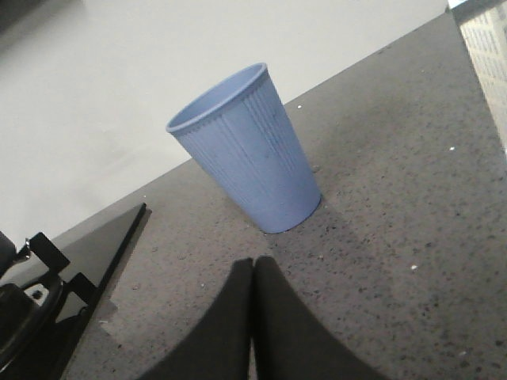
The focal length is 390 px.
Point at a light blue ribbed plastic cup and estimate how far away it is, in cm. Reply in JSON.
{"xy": [236, 131], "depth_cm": 23.9}
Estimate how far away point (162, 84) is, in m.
0.56
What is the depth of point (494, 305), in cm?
15.6
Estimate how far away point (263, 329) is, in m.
0.09
